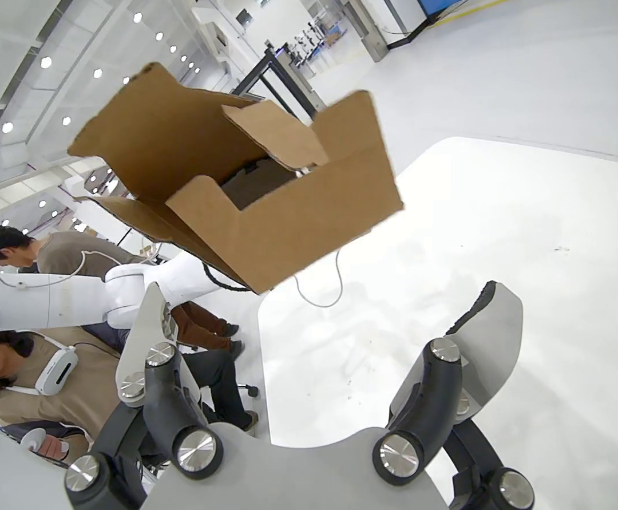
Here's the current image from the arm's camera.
Q1. Depth to the point at (281,310), please.
A1. 0.63 metres or so.

Q2. Hey, which is nearer the camera, the table near (529,228) or the point at (547,12)?
A2. The closer one is the table near (529,228).

Q3. For this image, determine the depth of the point at (554,323).
A3. Roughly 0.26 metres.

Q4. Looking at this photo, what's the depth of the point at (71,209)?
A4. Looks like 4.40 metres.

Q5. Quick one: depth of the point at (222,10)?
A5. About 4.63 metres from the camera.

